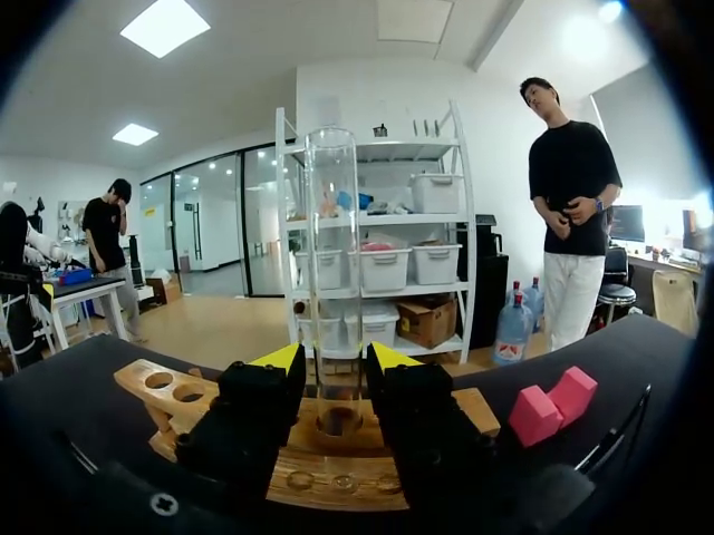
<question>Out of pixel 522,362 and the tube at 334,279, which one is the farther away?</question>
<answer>pixel 522,362</answer>
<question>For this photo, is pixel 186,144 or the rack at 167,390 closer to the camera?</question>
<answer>the rack at 167,390</answer>
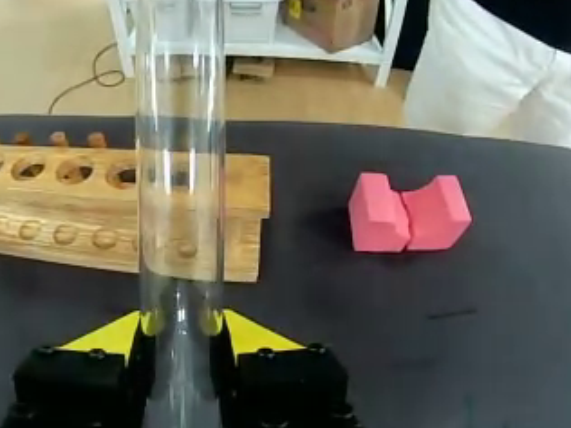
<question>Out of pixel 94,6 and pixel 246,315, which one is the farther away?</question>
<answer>pixel 94,6</answer>
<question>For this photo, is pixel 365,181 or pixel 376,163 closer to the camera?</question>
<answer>pixel 365,181</answer>
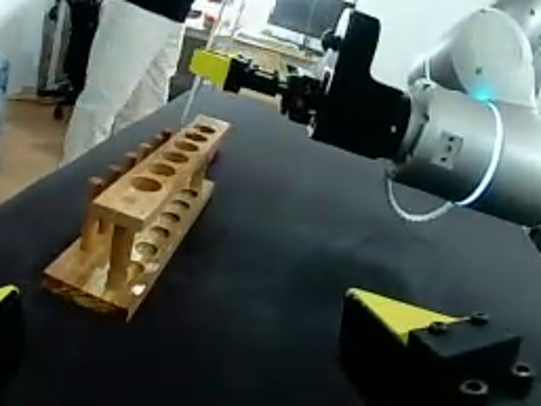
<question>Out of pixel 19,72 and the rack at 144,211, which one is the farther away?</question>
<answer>pixel 19,72</answer>
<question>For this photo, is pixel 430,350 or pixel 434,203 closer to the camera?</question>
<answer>pixel 430,350</answer>
